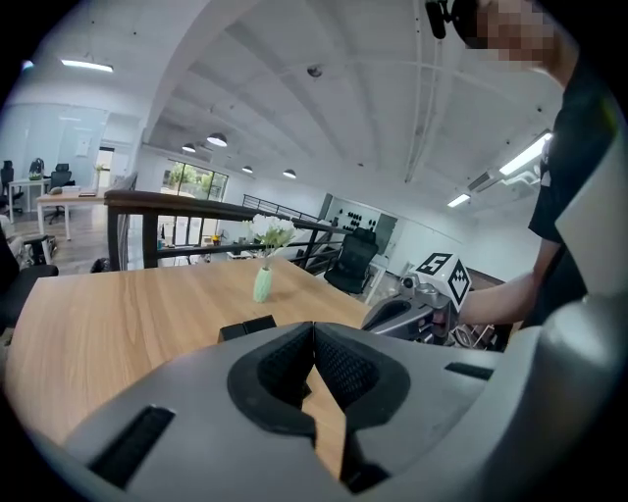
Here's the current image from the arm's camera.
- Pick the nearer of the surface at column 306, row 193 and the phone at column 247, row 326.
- The phone at column 247, row 326
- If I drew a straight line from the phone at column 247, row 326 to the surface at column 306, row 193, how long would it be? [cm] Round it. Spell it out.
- Six hundred eleven centimetres
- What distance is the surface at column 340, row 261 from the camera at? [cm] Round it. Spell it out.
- Two hundred eighteen centimetres
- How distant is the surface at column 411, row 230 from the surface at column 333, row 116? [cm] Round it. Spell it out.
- Four hundred thirty-nine centimetres
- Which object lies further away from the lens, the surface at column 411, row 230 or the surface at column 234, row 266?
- The surface at column 411, row 230
